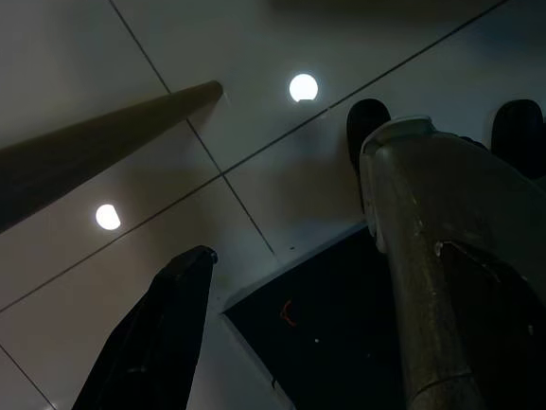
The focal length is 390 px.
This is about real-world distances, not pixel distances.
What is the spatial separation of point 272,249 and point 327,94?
27.5 centimetres

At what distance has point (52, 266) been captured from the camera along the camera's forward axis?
717mm

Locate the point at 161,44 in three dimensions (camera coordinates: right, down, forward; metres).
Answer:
(-0.175, -0.253, 0.608)

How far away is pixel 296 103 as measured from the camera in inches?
24.20

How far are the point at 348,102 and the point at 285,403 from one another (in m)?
0.558

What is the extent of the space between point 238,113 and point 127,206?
0.253 m

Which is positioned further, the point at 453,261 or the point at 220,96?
the point at 220,96

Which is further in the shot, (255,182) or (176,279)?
(255,182)

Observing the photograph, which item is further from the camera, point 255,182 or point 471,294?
point 255,182

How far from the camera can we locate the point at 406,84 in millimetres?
594

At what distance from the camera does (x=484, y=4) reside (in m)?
0.561

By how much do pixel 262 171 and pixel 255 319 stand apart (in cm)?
26.7

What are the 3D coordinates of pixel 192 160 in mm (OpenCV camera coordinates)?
(-133, -74, 648)

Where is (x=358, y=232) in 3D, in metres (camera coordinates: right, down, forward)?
(0.146, 0.047, 0.658)

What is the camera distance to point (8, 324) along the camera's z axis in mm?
751

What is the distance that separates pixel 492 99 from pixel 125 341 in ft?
2.166

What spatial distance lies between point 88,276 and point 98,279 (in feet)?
0.066

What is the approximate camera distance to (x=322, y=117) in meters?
0.617

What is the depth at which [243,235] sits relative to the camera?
2.200 feet

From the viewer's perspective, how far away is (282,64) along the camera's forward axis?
1.977 feet

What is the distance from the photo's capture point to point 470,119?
23.43 inches
